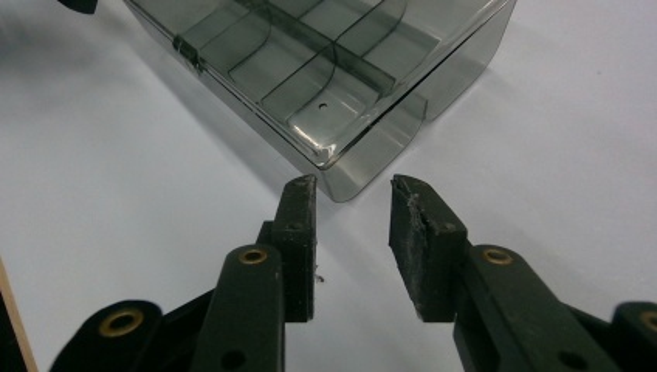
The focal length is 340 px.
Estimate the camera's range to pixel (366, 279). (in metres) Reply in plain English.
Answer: Pixel (366, 279) lies at roughly 0.146 m from the camera.
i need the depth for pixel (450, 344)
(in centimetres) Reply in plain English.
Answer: The z-distance from the camera to pixel (450, 344) is 12.9 cm.
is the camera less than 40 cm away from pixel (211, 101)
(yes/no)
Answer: yes
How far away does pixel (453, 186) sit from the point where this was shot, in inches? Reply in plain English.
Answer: The depth of pixel (453, 186) is 6.2 in.
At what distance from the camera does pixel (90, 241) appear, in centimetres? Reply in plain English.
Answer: The camera is separated from pixel (90, 241) by 17.7 cm.
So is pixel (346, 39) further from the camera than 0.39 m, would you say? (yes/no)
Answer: no
